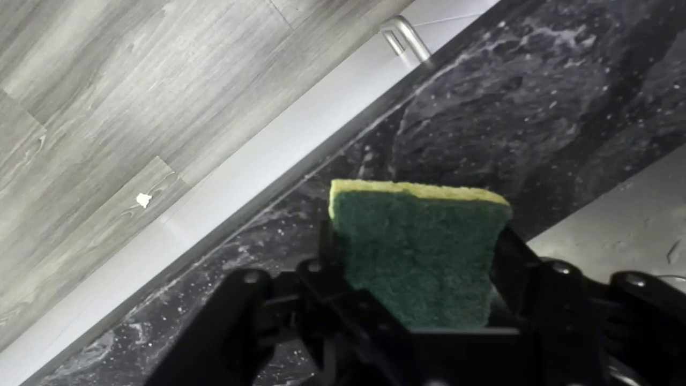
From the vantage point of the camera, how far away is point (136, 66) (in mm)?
1036

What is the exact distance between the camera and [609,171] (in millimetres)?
166

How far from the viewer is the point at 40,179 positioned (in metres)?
1.171

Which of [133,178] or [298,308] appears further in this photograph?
[133,178]

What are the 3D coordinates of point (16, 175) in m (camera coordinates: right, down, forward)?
(-0.967, -0.057, 1.167)

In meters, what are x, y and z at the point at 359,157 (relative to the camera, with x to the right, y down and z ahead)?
(0.007, -0.015, 0.164)

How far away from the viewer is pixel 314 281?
113 mm

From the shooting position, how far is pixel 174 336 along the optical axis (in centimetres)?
19.7

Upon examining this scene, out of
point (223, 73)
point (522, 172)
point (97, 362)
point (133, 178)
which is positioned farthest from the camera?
point (133, 178)

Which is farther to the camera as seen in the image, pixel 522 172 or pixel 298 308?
pixel 522 172

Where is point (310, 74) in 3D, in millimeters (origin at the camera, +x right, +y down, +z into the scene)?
(-85, -318, 1039)

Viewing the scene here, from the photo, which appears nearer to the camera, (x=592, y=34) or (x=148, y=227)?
(x=592, y=34)

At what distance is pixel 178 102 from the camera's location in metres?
1.070

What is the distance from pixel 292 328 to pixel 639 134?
0.156m

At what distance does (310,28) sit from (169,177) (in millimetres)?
588

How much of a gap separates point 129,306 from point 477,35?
20.2 centimetres

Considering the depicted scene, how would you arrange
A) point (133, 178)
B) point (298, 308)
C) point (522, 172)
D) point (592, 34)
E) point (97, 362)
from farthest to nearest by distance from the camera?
1. point (133, 178)
2. point (97, 362)
3. point (522, 172)
4. point (592, 34)
5. point (298, 308)

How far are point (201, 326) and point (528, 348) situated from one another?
7.6 cm

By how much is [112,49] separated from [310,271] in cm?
114.8

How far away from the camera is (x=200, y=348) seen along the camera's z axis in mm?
86

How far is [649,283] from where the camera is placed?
0.112 metres

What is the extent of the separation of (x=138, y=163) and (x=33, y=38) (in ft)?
1.289

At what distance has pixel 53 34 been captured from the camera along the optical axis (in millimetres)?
1008
